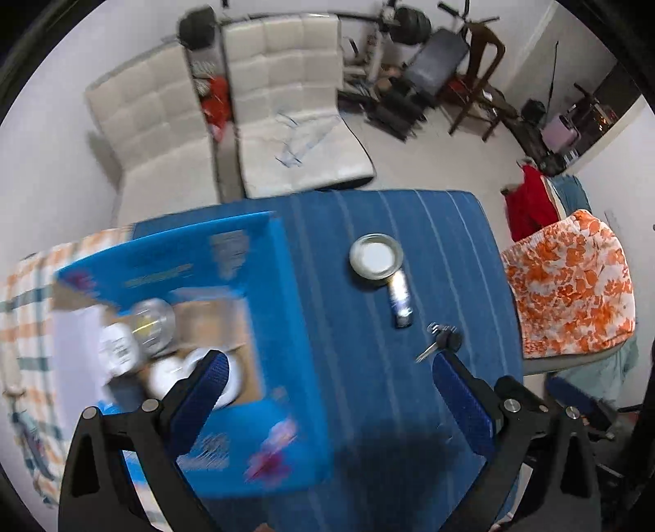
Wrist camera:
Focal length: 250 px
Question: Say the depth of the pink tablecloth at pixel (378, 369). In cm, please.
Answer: Not in view

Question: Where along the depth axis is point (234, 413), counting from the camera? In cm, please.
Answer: 24.3

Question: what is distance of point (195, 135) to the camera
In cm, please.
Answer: 70.9

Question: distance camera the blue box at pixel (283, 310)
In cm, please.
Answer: 20.8

